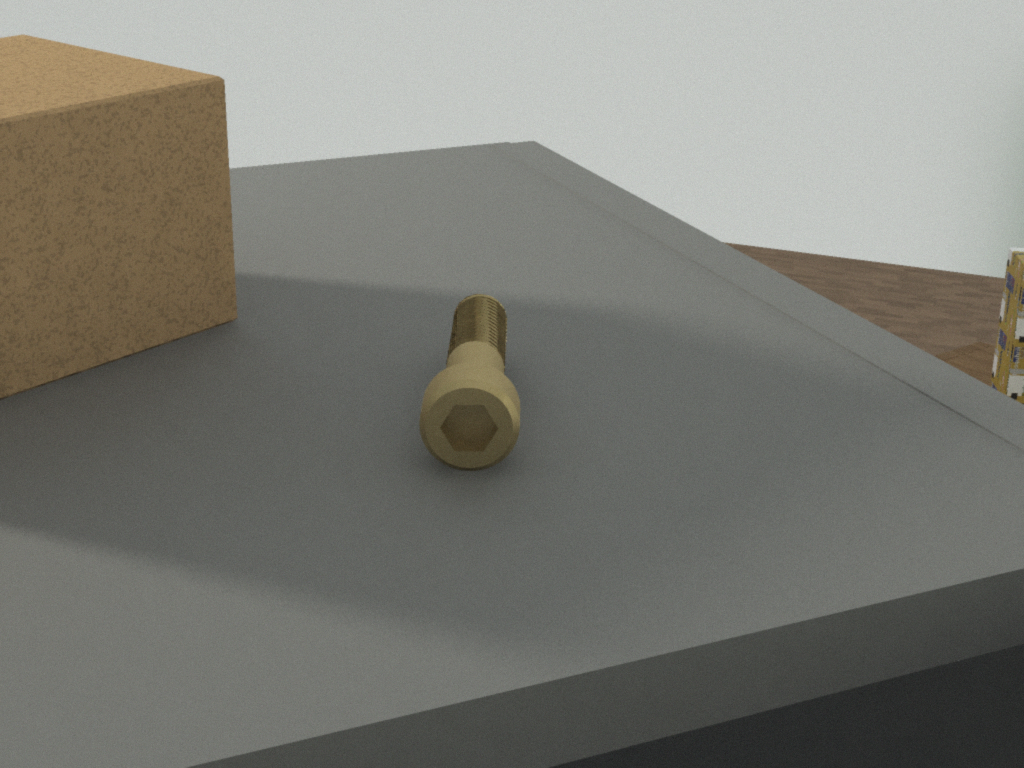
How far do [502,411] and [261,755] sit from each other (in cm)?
9.4

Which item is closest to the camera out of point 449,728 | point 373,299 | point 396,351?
point 449,728

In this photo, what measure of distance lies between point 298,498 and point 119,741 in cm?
7.7

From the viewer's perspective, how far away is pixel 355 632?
0.818 ft

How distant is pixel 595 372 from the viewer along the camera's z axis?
349 mm

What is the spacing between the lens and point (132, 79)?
0.350 metres

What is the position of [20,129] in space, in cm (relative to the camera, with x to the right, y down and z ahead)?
(-9.6, -5.0, 31.8)

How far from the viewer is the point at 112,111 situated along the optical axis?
1.094ft

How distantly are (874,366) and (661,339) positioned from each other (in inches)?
1.88

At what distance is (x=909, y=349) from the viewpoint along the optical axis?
0.363m

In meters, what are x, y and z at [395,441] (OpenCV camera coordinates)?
(-0.023, 0.011, 0.315)

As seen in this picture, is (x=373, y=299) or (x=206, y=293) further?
(x=373, y=299)

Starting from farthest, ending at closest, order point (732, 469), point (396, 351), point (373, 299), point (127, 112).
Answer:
point (373, 299) > point (396, 351) > point (127, 112) > point (732, 469)

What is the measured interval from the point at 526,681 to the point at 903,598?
0.066m

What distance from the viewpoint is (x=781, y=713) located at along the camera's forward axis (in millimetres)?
414

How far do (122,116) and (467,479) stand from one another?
0.109m

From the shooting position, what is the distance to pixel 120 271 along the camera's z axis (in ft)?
1.134

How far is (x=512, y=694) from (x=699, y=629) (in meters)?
0.034

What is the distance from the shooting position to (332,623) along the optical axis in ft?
0.826

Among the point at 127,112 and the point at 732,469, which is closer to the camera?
the point at 732,469

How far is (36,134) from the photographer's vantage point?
1.052ft

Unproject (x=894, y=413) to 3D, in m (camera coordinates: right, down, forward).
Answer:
(0.078, 0.006, 0.331)
